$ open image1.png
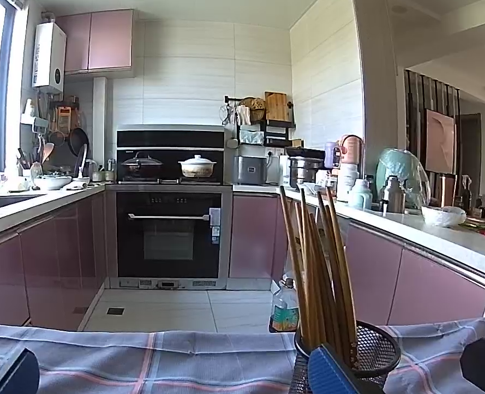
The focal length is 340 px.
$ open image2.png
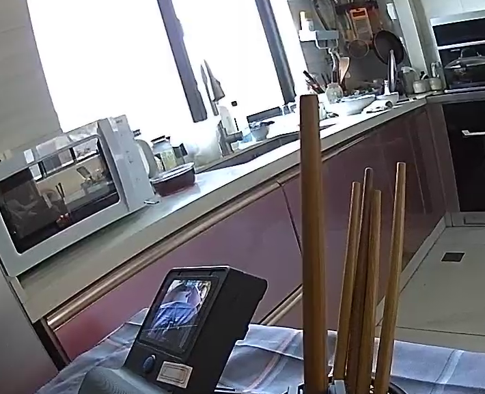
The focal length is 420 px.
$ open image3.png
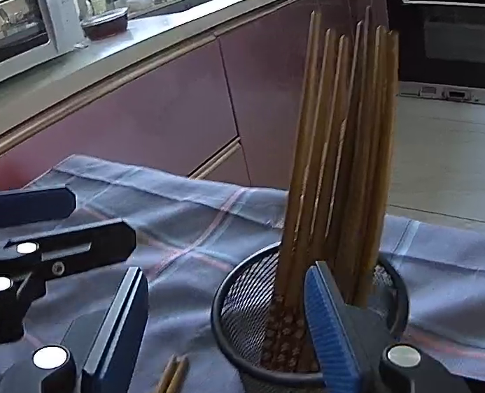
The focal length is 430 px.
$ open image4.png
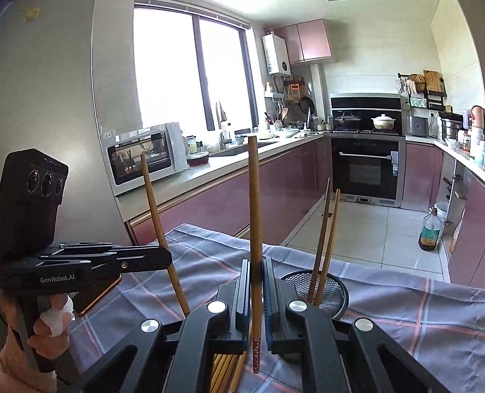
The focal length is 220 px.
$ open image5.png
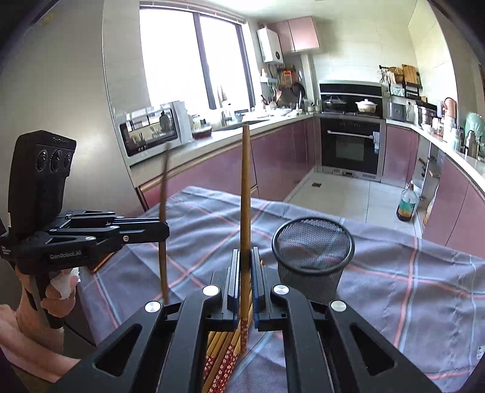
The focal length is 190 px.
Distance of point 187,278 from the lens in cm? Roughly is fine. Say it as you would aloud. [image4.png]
Thirty-nine centimetres

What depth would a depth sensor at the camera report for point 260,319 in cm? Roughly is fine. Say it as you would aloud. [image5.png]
Seven centimetres

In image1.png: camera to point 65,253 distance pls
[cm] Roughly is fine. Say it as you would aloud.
One hundred thirty-seven centimetres

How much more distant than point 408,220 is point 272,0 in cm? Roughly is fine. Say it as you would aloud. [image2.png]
Forty-two centimetres

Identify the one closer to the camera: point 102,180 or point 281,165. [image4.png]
Point 102,180

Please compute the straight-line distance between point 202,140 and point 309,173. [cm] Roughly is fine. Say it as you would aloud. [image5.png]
One hundred sixty centimetres

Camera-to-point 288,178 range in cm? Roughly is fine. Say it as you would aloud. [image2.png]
One hundred nineteen centimetres

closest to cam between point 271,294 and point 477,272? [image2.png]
Point 271,294

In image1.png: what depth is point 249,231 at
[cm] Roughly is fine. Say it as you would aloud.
Two hundred forty-six centimetres

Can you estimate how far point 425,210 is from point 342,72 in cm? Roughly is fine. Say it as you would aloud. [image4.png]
One hundred ninety-two centimetres

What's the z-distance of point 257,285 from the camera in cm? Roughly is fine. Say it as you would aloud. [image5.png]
Nine centimetres

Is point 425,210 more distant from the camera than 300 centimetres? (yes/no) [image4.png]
No

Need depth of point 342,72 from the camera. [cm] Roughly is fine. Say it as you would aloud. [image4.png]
Two hundred eighteen centimetres

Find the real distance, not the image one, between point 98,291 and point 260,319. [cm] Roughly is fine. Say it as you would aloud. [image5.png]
Thirty-seven centimetres

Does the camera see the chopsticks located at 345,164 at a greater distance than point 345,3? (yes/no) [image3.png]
No

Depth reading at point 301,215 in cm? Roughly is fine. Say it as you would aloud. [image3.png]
Twenty-one centimetres

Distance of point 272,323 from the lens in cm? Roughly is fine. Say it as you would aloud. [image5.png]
Seven centimetres

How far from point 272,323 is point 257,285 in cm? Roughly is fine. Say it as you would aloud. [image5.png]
Two centimetres

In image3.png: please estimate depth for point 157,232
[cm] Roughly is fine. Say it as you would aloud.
Forty centimetres

